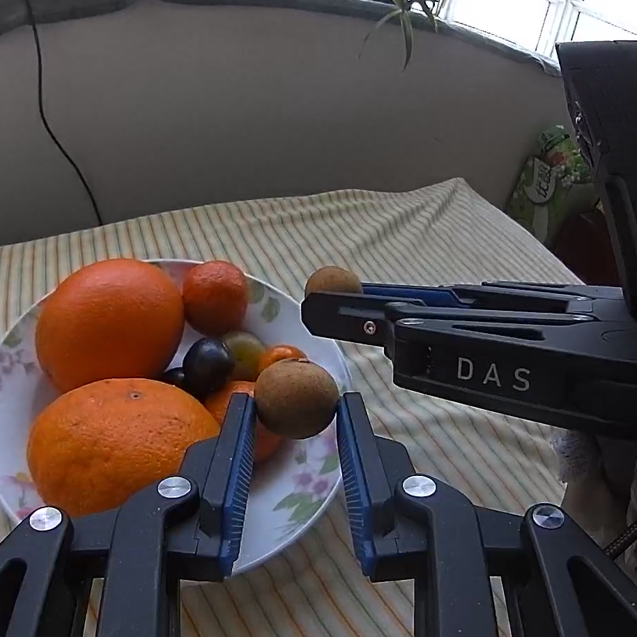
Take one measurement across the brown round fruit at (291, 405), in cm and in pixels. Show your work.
Real size ≈ 2.2 cm
Opposite edges: (280, 435), (310, 361)
Apparent size = √((310 - 280)² + (435 - 361)²) = 80 px
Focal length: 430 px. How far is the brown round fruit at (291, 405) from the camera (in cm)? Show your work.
Depth = focal length · real size / apparent size = 430 · 2.2 / 80 = 11.8 cm
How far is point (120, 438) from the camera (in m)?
0.117
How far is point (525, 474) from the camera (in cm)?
20.1
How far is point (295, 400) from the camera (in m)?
0.112
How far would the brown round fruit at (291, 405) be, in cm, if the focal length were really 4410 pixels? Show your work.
Depth = focal length · real size / apparent size = 4410 · 2.2 / 80 = 121.3 cm
